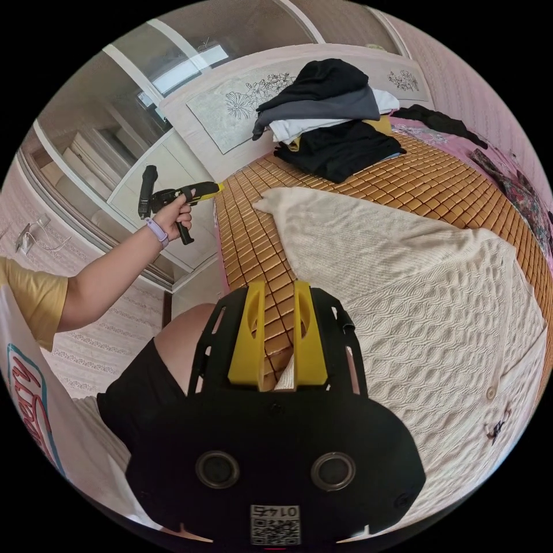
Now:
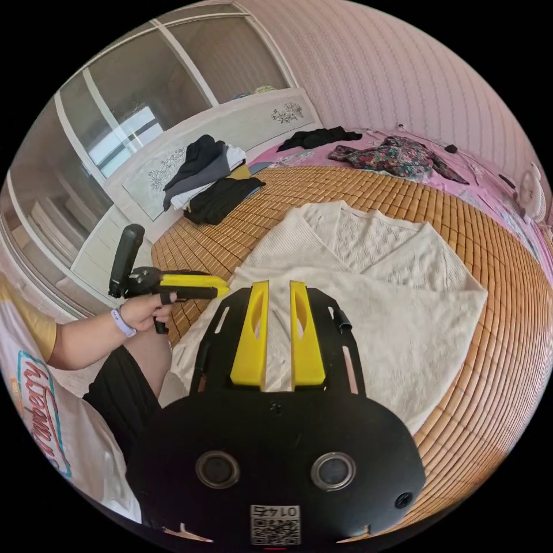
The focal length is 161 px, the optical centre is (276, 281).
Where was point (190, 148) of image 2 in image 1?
[313, 67]
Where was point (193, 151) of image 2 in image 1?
[319, 71]
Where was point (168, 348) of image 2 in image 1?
hidden
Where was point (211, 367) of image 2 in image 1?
on the gripper
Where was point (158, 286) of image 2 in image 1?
moved
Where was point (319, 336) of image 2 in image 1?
on the gripper
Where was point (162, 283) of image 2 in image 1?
moved
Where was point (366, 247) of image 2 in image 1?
out of view
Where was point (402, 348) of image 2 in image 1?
out of view
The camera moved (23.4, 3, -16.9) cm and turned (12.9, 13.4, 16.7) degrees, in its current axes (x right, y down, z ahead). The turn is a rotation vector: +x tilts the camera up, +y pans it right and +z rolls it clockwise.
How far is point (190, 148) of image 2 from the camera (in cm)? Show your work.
In image 1: (313, 67)
Lens distortion: too large to triangulate
Depth: about 46.2 cm
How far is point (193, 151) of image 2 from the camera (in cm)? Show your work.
In image 1: (319, 71)
Lens distortion: too large to triangulate
Depth: about 46.4 cm
